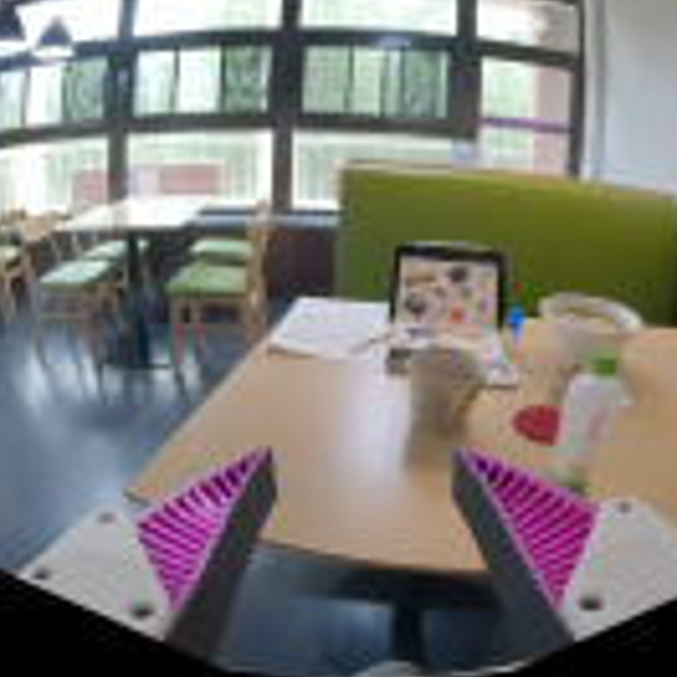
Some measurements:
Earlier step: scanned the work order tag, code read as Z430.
Can you tell how far pixel column 217, row 223 is from the camera?
approx. 314 centimeters
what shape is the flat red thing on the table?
It looks round, like a disc.
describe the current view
A two-jaw gripper faces a light wood table with a cup, a bowl, a bottle, papers and an open dark-edged case, in a room with chairs, a booth seat and large windows.
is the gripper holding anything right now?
No, there is nothing between the jaws.
Which of these two is further from the camera: the point near column 448, row 294, the green booth backrest near column 515, row 233?
the green booth backrest
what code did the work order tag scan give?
Z430
